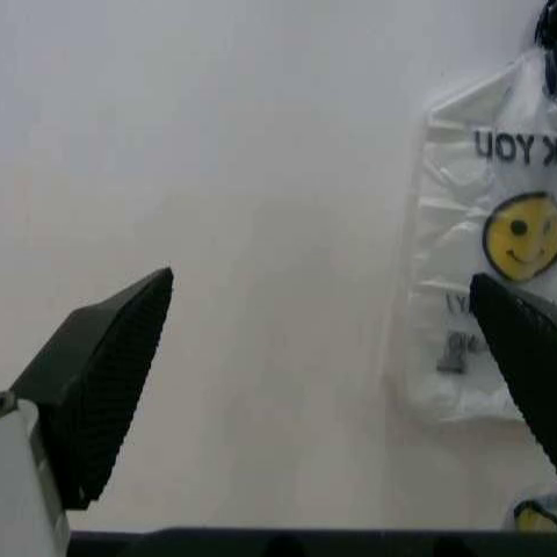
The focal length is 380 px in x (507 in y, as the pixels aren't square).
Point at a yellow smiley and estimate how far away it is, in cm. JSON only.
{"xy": [526, 232], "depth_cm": 45.7}
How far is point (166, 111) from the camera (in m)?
0.44
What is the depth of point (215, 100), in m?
0.44
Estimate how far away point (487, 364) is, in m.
0.50
